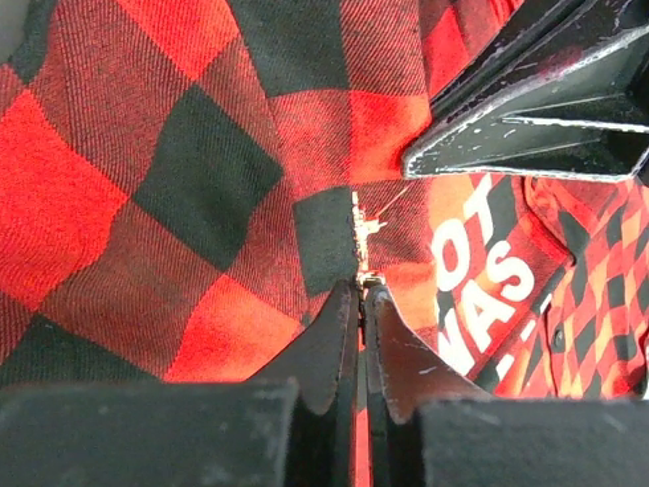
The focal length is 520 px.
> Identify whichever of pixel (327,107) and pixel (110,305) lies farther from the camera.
pixel (327,107)
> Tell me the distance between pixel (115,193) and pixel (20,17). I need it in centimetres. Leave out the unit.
4.4
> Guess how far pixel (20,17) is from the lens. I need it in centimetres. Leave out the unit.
11.7
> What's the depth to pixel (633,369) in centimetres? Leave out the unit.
53.3
